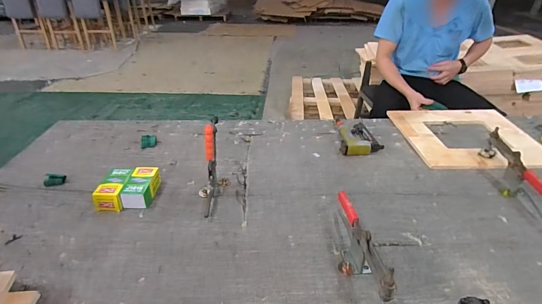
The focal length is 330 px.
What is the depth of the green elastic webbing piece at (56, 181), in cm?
94.1
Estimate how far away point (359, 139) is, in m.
1.148
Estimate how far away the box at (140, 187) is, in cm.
88.7
